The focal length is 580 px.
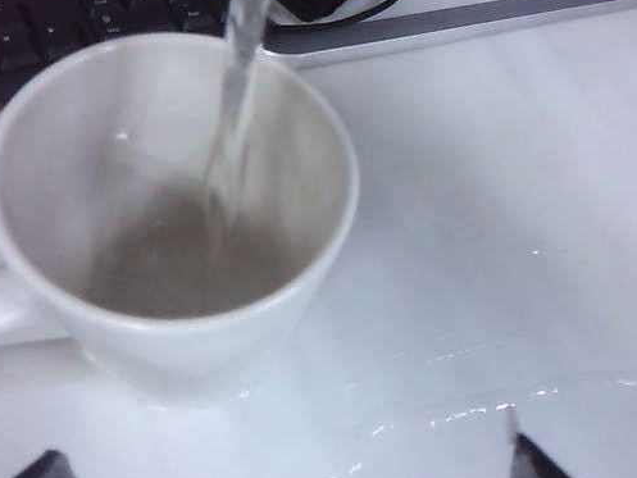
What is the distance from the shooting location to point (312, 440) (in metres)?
0.234

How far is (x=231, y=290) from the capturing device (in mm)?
248

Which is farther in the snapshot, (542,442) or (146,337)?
(542,442)

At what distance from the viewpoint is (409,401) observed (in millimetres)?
247

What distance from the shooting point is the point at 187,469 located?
22.2 centimetres

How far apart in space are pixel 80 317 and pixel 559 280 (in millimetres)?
236

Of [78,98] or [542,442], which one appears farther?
[542,442]

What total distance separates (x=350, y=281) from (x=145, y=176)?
11.0 centimetres

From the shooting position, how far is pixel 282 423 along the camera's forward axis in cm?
23.5

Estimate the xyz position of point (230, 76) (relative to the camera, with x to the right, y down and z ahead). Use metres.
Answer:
(-0.025, -0.045, 0.162)

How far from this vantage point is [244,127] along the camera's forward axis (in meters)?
0.175

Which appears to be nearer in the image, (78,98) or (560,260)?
(78,98)

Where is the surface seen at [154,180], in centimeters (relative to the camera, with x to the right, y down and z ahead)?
(-5.5, -2.0, 19.8)

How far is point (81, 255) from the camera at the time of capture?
0.190m

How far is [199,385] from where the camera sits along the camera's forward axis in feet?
0.630

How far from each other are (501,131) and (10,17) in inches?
9.93

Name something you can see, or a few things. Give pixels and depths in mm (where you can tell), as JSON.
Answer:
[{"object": "white cup", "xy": [172, 194], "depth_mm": 208}, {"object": "water", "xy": [240, 62]}]

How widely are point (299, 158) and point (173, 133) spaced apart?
43 mm
